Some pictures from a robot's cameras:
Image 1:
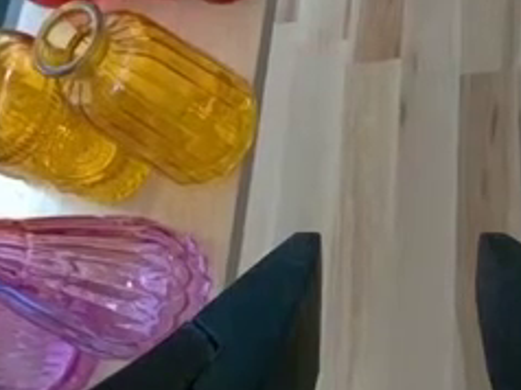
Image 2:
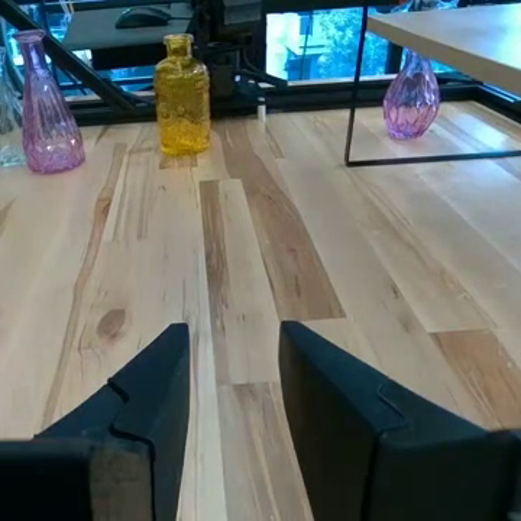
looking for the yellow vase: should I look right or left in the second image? left
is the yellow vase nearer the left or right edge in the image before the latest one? left
